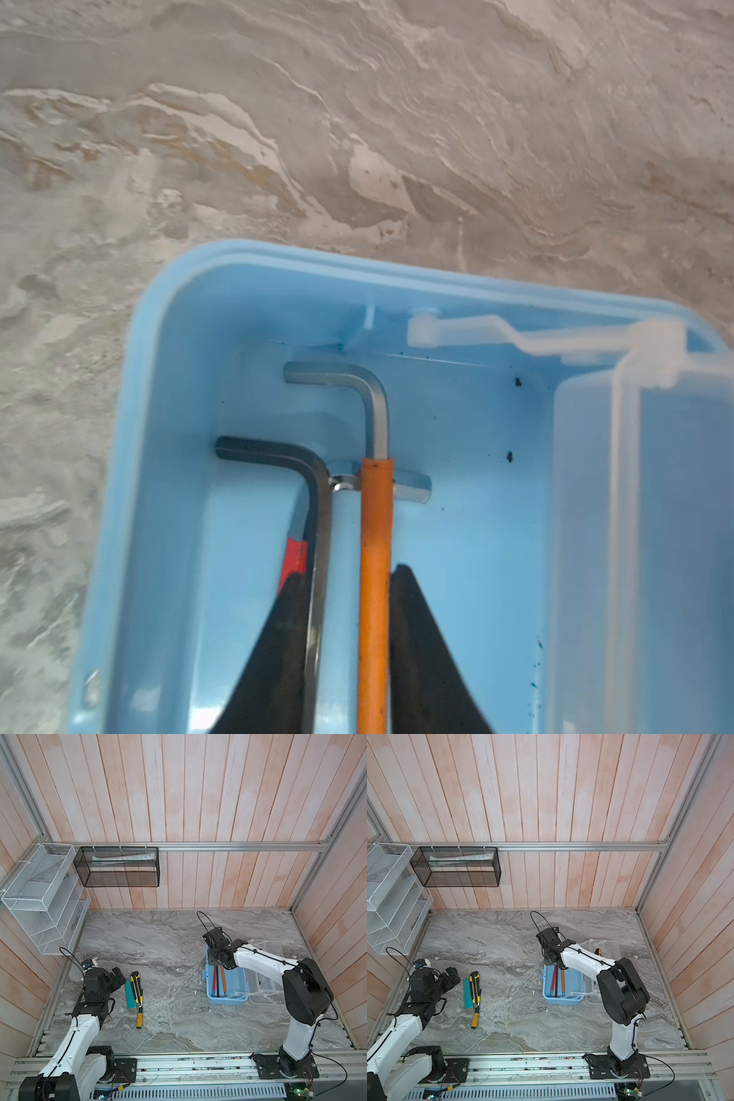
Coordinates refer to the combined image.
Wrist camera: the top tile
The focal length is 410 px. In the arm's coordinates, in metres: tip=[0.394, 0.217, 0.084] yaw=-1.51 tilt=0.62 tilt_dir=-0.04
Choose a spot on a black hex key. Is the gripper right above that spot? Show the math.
Black hex key: pixel (318, 508)
Going straight down, the gripper lands at: (323, 531)
Offset right in the image ~ -0.003 m
Offset up in the image ~ 0.008 m
Image right, in the arm's axes = (cos(yaw), sin(yaw)) = (cos(-1.51), sin(-1.51)) = (0.061, -0.998)
Image up, in the arm's axes = (-sin(yaw), cos(yaw)) = (0.998, 0.061)
Move = offset right * image right + offset up * image up = -0.003 * (0.061, -0.998) + 0.008 * (0.998, 0.061) = (0.008, 0.003) m
Goal = tip + move = (0.394, 0.217) + (0.008, 0.003) = (0.402, 0.220) m
Length of the move = sqrt(0.008**2 + 0.003**2) = 0.009 m
Lined up (within 0.02 m)? 0.009 < 0.02, so yes
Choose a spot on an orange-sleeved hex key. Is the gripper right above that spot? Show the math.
Orange-sleeved hex key: pixel (374, 572)
Going straight down, the gripper lands at: (323, 531)
Offset right in the image ~ 0.016 m
Offset up in the image ~ -0.011 m
Image right, in the arm's axes = (cos(yaw), sin(yaw)) = (cos(-1.51), sin(-1.51)) = (0.061, -0.998)
Image up, in the arm's axes = (-sin(yaw), cos(yaw)) = (0.998, 0.061)
Move = offset right * image right + offset up * image up = 0.016 * (0.061, -0.998) + (-0.011) * (0.998, 0.061) = (-0.010, -0.017) m
Goal = tip + move = (0.394, 0.217) + (-0.010, -0.017) = (0.384, 0.200) m
Length of the move = sqrt((-0.010)**2 + (-0.017)**2) = 0.01972 m
Lined up (within 0.02 m)? 0.01972 < 0.02, so yes
